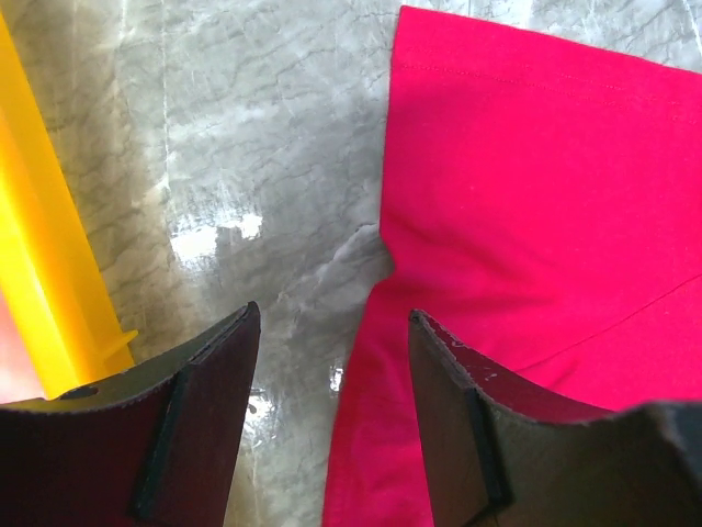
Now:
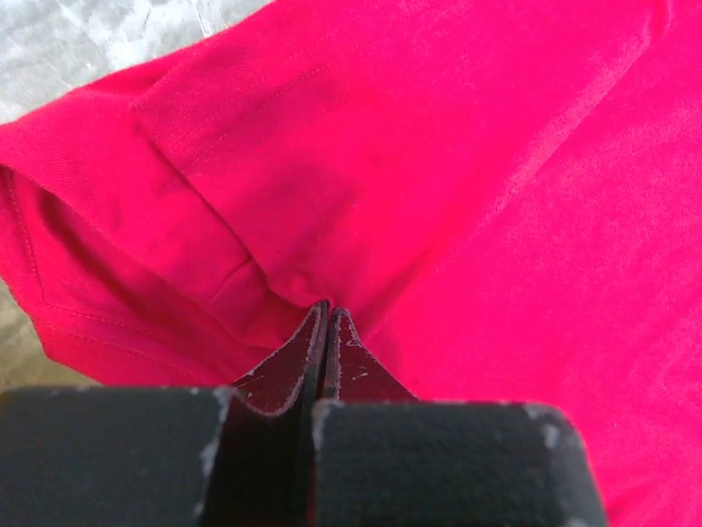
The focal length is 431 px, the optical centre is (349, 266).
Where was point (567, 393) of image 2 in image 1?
out of view
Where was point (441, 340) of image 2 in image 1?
out of view
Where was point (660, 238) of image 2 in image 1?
out of view
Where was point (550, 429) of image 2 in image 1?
on the gripper
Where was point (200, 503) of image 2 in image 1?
on the gripper
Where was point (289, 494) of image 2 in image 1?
on the gripper
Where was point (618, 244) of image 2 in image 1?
out of view
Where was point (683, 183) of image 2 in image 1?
out of view
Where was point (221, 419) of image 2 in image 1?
on the gripper
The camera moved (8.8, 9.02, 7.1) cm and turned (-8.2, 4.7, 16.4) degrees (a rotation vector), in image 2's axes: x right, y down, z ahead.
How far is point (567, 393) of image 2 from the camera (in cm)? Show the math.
In image 1: out of view, so can't triangulate
Estimated depth: about 20.3 cm
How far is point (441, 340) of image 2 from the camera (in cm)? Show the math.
In image 1: out of view, so can't triangulate
Estimated depth: about 17.9 cm
